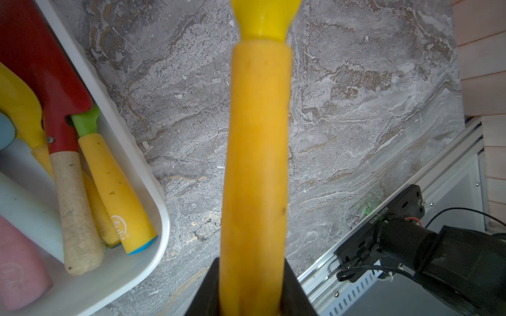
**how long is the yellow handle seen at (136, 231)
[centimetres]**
Approximately 9.9 cm

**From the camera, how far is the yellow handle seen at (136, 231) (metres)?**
Approximately 0.144 m

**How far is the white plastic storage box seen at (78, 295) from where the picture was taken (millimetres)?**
Approximately 143 mm

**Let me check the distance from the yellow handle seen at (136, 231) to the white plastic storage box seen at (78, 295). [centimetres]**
Approximately 6.7 cm

